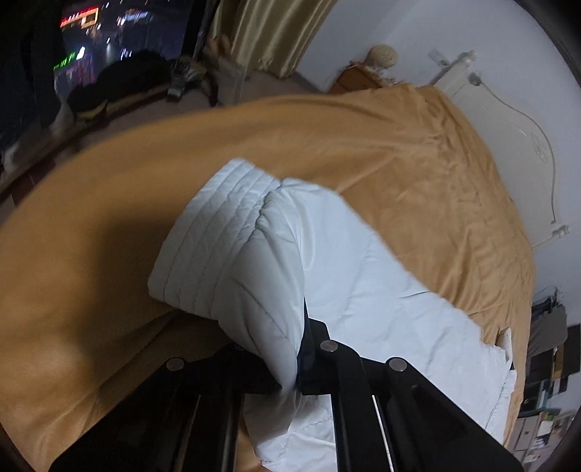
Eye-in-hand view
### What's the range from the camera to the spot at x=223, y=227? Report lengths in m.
Roughly 0.112 meters.

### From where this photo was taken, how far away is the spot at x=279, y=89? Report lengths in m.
Roughly 1.335 meters.

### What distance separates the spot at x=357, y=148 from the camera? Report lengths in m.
Roughly 0.304 meters.

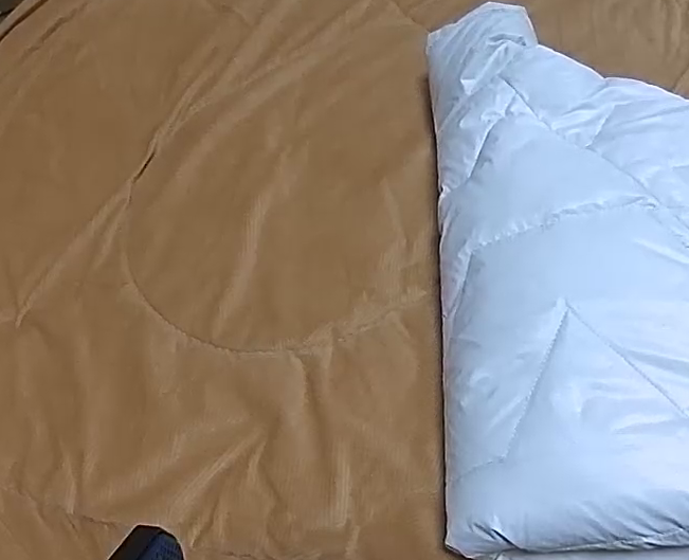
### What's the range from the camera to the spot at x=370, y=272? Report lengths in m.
Roughly 0.454 meters.

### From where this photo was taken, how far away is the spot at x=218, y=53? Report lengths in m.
Roughly 0.605 meters.

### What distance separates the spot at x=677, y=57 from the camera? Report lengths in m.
Roughly 0.544 meters.

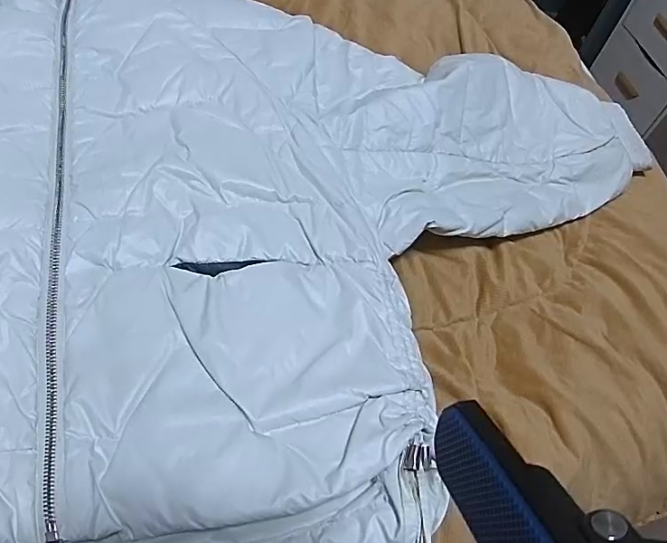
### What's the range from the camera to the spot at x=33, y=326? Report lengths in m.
Roughly 0.348 meters.

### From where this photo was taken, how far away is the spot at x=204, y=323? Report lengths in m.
Roughly 0.365 meters.

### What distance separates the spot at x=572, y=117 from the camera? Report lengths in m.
Roughly 0.608 meters.

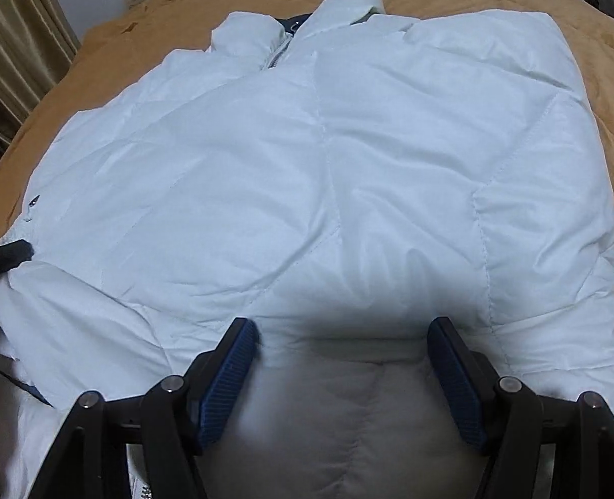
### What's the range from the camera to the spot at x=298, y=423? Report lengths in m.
Roughly 0.112 meters.

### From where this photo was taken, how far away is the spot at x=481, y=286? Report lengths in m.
Roughly 0.116 meters.

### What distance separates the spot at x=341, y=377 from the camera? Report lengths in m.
Roughly 0.121 meters.

